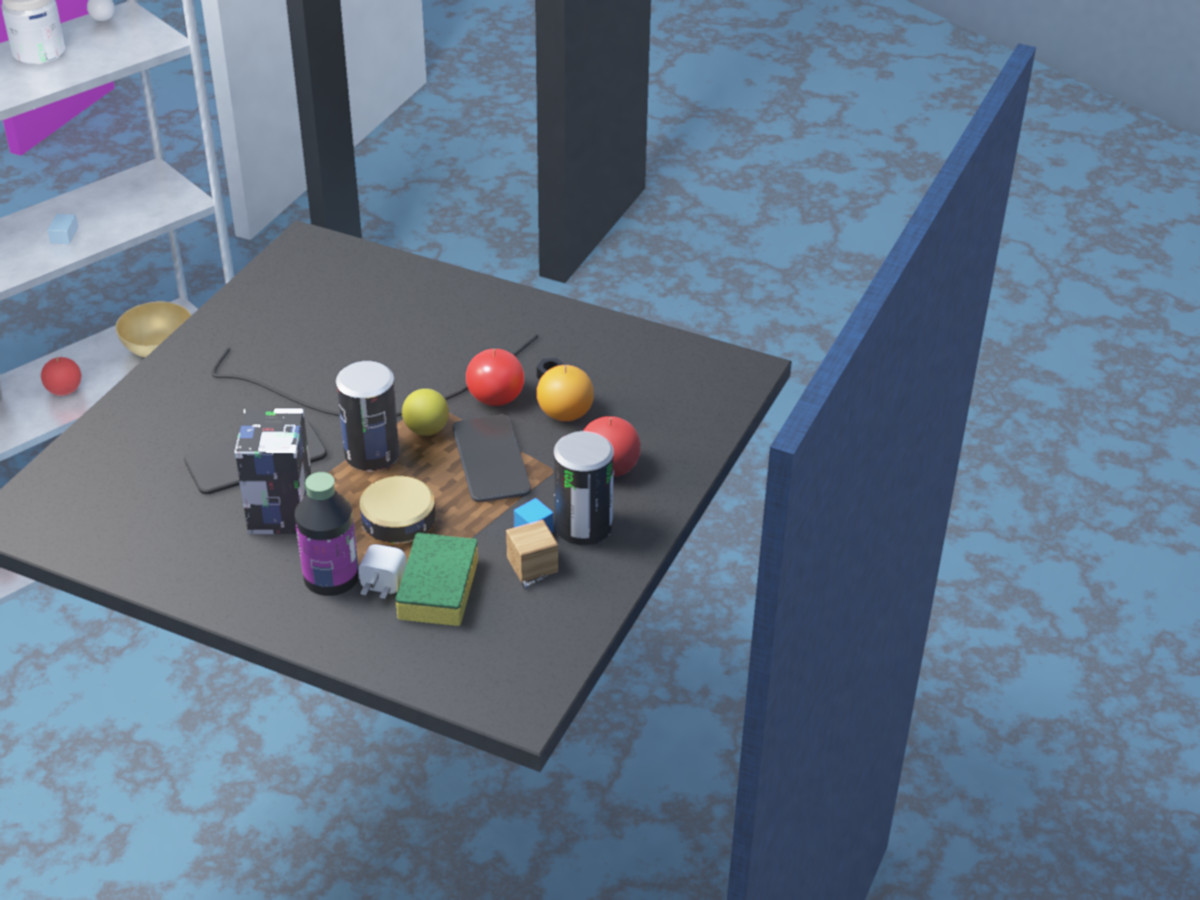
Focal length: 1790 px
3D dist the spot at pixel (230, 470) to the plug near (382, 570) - 28 cm
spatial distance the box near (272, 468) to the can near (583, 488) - 35 cm
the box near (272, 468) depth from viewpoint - 198 cm
